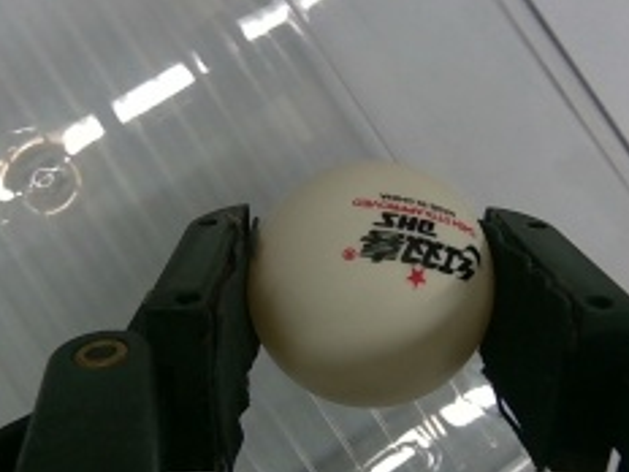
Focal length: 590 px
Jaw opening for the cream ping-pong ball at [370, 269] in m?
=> About 0.038 meters across.
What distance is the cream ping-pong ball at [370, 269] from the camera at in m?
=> Somewhere near 0.087 meters.
